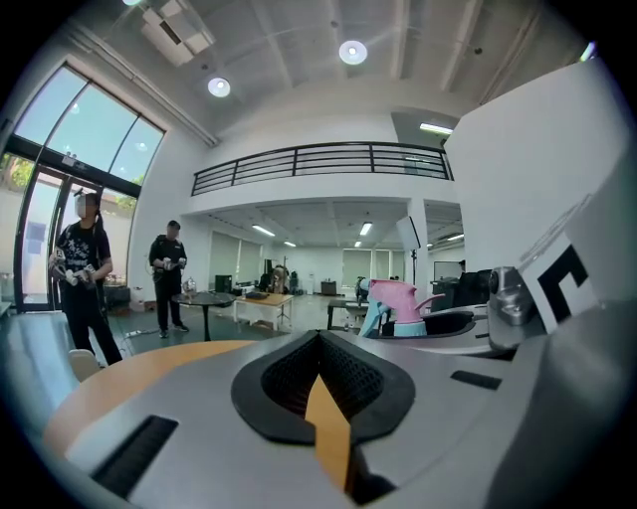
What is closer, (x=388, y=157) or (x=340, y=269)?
(x=388, y=157)

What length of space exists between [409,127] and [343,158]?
9.806 feet

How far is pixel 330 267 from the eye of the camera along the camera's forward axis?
6836 millimetres

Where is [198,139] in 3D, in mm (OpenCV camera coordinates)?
(-3483, -3408, 2988)

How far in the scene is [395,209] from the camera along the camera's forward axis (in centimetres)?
304.5

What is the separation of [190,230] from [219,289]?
192.4 cm

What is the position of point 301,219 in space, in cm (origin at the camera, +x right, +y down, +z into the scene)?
(-48.5, -103.1, 402.1)

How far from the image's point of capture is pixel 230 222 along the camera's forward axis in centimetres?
447.4

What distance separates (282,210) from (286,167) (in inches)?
40.67

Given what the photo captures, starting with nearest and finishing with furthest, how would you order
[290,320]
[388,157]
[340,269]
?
[388,157]
[290,320]
[340,269]

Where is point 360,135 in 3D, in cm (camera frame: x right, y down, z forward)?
(86.7, -251.3, 255.7)

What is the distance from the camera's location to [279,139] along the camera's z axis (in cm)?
289.8

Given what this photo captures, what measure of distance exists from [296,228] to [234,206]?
2.389 metres

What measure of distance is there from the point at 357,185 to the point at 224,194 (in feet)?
8.754

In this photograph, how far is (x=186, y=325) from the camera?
206.8 centimetres

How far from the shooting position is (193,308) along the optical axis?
9.892ft

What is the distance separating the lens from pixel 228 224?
4.722m

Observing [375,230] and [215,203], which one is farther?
[375,230]

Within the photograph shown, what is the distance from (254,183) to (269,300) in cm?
232.4

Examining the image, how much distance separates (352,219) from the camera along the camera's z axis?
3.844 metres

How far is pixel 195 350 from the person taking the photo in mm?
457

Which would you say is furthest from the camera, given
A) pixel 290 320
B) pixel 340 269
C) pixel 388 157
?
pixel 340 269

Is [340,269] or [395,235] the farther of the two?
[340,269]
